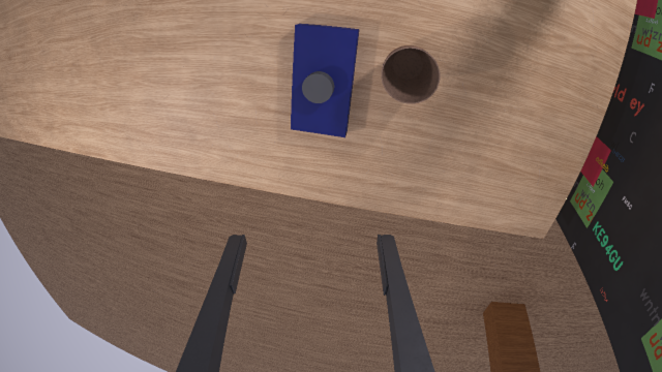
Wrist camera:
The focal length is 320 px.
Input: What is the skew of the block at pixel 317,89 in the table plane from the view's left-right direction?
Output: 85 degrees
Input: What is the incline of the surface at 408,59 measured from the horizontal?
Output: 0 degrees
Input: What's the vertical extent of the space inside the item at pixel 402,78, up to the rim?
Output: 65 millimeters
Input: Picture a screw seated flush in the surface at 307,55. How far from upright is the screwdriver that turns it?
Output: 0 degrees
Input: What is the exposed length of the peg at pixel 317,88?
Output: 15 millimeters
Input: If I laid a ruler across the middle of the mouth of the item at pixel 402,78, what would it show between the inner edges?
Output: 63 millimeters
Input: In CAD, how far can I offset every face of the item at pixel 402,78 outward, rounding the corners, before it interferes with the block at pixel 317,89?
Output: 40 millimeters
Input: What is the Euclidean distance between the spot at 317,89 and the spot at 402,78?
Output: 113 millimeters
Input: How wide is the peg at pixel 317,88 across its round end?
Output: 40 millimeters
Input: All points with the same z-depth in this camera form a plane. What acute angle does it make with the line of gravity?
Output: 55 degrees
